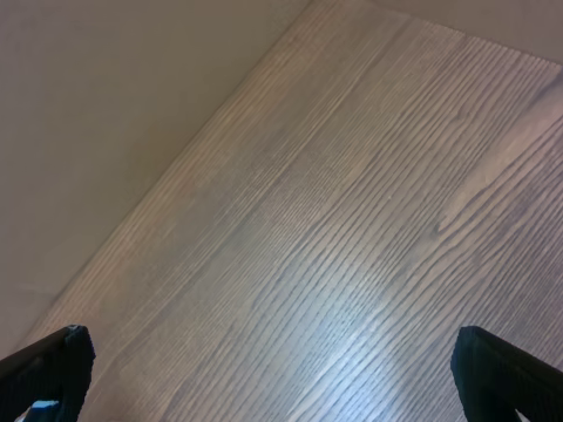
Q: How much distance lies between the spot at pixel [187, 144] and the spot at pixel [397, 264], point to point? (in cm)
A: 36.4 centimetres
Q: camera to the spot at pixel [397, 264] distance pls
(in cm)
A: 44.2 centimetres
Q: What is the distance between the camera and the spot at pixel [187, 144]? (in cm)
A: 60.0 centimetres
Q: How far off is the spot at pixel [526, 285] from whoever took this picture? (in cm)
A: 39.6 centimetres
